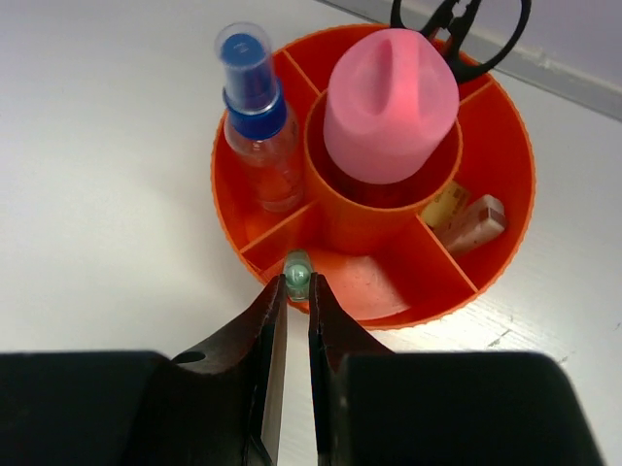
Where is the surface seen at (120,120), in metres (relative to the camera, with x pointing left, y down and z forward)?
(0.140, -0.083, 0.277)

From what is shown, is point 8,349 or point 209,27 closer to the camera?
point 8,349

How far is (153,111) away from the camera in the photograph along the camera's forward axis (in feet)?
0.914

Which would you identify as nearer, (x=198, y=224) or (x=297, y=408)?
(x=297, y=408)

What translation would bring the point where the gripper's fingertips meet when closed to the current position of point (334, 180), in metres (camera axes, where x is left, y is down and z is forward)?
(-0.014, -0.041, 0.004)

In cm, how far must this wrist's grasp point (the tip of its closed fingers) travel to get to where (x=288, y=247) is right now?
5.8

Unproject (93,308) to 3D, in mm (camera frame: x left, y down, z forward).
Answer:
(142, 47, 247)

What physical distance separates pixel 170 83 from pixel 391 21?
17.3 cm

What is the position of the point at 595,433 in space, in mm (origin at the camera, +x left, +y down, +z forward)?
(-174, 122, 234)

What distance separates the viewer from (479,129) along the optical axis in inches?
7.58

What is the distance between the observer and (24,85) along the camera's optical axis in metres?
0.282

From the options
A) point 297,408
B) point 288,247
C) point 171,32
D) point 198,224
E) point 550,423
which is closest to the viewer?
point 550,423

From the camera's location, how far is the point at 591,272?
0.842 ft

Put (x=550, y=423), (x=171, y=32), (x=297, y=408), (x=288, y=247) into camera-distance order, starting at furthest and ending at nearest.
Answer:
1. (x=171, y=32)
2. (x=297, y=408)
3. (x=288, y=247)
4. (x=550, y=423)

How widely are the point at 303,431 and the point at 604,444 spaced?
0.184m

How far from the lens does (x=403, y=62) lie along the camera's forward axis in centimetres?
11.1

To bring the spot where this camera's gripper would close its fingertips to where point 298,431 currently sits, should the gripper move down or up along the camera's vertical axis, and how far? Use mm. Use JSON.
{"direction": "down", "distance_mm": 100}

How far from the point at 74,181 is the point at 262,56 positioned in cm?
21.1

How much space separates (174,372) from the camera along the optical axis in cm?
3.6

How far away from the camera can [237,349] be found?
79 millimetres

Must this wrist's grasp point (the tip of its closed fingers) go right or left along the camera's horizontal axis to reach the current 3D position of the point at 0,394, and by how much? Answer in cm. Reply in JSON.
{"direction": "left", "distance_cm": 2.1}

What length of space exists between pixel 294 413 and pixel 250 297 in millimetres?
77

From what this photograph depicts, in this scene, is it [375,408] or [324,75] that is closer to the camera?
[375,408]

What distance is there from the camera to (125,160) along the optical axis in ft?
0.885

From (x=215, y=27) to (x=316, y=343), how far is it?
29.1cm

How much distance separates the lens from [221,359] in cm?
7.2
